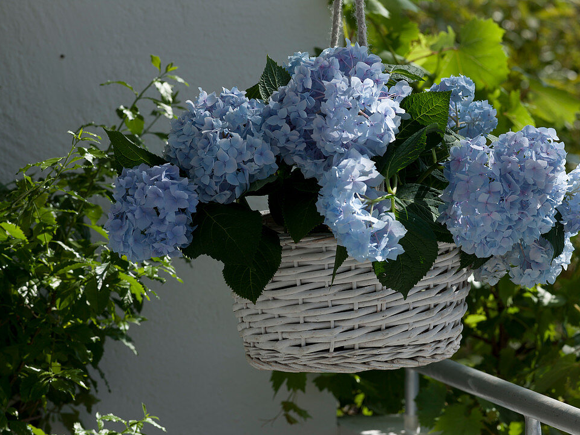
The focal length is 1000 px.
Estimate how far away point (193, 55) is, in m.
2.322
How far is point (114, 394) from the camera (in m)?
2.282
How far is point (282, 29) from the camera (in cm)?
242.0
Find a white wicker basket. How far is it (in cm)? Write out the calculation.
Location: (351, 314)
Edges: (237, 316), (464, 310)
Size in pixels = sqrt((464 - 237)**2 + (316 - 310)**2) = 227 px
Actual size ~ 33.6 cm
Depth = focal length * actual size / size in pixels = 1000 * 33.6 / 227 = 148.0 cm
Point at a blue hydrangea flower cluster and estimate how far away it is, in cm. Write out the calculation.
Location: (332, 109)
Edges: (269, 141), (404, 82)
Size in pixels = sqrt((404 - 269)**2 + (141 - 82)**2) = 147 px
Actual size ~ 20.5 cm
Depth = focal length * actual size / size in pixels = 1000 * 20.5 / 147 = 139.5 cm
